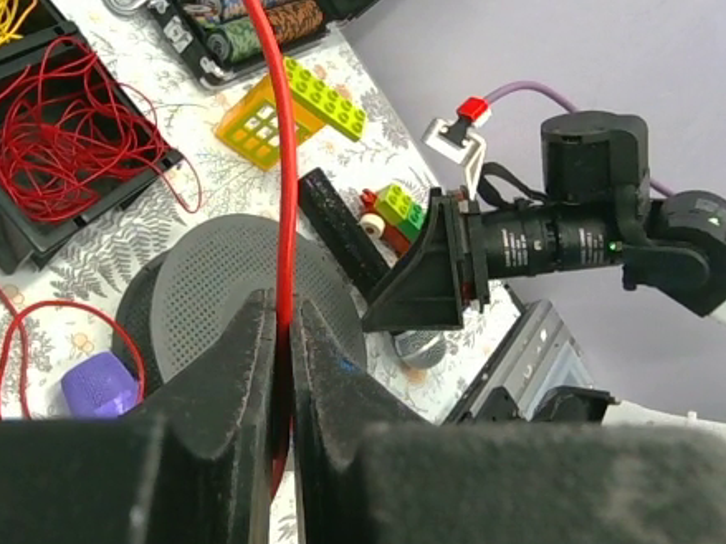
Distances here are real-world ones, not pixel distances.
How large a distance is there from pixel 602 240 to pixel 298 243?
0.776 ft

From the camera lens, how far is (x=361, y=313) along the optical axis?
66.6cm

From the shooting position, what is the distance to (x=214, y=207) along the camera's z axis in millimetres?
582

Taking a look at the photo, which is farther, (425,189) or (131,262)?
(425,189)

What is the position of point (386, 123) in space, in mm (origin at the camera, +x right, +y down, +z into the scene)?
(29, -189, 821)

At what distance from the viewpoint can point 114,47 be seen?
564 mm

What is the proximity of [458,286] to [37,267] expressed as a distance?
31.1 cm

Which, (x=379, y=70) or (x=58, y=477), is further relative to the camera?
(x=379, y=70)

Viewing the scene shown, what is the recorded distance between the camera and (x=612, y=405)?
62.1 cm

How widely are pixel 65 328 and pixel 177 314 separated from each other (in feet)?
0.286

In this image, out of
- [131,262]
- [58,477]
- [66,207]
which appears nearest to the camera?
[58,477]

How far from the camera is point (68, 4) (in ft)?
1.782

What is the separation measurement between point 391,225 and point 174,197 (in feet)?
0.822

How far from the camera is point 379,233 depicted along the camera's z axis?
0.700 m

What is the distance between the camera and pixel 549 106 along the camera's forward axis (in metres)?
0.792

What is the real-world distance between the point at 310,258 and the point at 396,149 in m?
0.314

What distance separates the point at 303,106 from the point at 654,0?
0.403 meters

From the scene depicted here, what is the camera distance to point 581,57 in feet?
2.466

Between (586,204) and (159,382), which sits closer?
(159,382)

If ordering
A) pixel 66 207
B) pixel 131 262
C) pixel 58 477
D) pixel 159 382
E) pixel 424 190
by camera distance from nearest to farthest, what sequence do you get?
pixel 58 477 → pixel 159 382 → pixel 66 207 → pixel 131 262 → pixel 424 190

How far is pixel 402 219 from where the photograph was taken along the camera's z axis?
27.40 inches

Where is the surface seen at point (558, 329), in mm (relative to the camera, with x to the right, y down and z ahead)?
(263, 77, 922)

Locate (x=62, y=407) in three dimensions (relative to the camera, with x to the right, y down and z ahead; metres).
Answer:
(-0.203, 0.092, 0.424)
